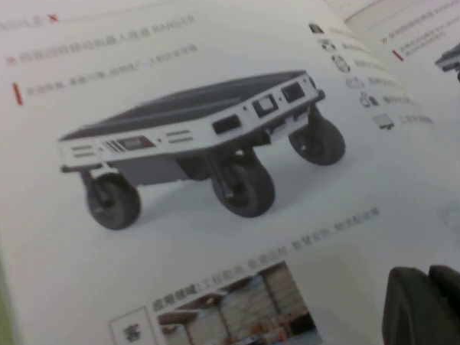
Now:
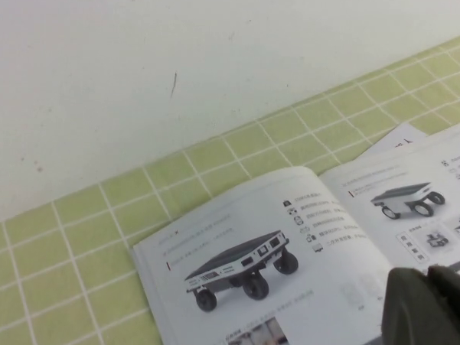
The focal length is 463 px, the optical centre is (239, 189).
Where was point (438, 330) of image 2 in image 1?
on the gripper
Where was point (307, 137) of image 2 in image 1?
out of view
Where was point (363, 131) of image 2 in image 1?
out of view
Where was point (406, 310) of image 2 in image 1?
on the gripper
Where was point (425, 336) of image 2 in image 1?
on the gripper
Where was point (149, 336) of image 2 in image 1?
out of view
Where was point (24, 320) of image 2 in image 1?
out of view
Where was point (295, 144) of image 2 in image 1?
out of view
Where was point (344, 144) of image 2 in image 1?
out of view
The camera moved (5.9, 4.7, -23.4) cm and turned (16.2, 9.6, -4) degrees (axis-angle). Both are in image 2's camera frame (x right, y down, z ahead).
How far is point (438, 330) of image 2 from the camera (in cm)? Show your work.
Same point in image 1: it moves with the camera, so can't triangulate
Depth ≈ 7.5 cm
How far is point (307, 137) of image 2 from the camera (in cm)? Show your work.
Same point in image 1: out of view, so can't triangulate
Depth ≈ 57.9 cm
